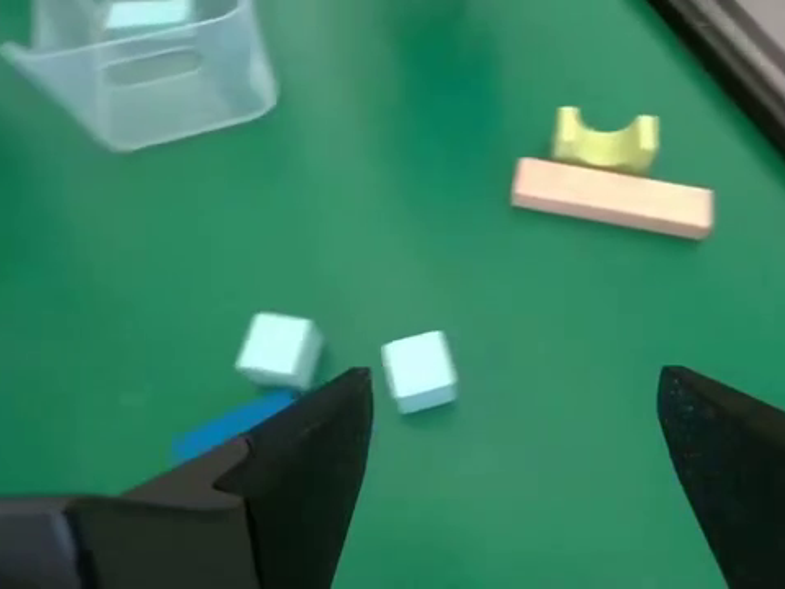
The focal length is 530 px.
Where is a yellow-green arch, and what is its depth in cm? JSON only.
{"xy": [605, 139], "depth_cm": 34.5}
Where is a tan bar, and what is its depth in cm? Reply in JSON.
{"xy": [614, 195], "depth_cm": 32.6}
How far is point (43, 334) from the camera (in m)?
0.294
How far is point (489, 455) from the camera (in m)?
0.266
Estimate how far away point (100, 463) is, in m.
0.262
